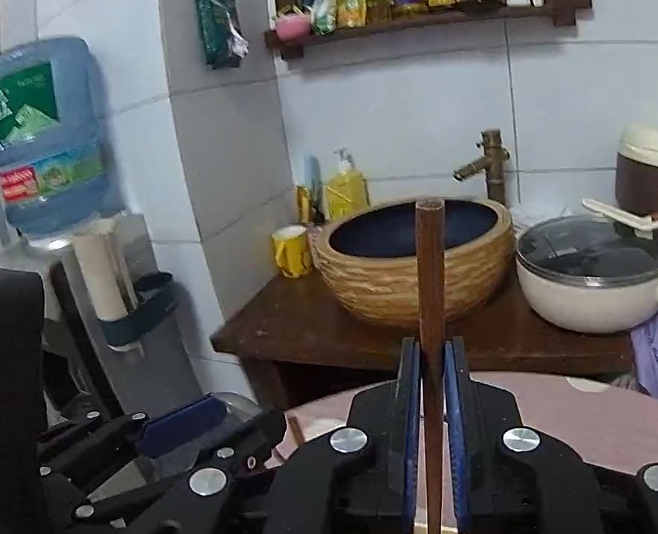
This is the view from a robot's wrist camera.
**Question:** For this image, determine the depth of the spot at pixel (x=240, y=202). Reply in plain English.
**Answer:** I'd estimate 1037 millimeters.

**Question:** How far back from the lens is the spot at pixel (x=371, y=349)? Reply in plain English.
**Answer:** Around 773 millimeters.

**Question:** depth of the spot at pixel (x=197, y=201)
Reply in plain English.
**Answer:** I'd estimate 909 millimeters.

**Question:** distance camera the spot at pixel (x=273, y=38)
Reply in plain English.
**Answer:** 1030 millimeters, roughly.

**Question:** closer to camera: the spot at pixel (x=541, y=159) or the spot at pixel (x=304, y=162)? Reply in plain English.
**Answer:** I'd say the spot at pixel (x=541, y=159).

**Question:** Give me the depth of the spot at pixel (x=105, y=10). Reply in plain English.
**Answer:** I'd say 797 millimeters.

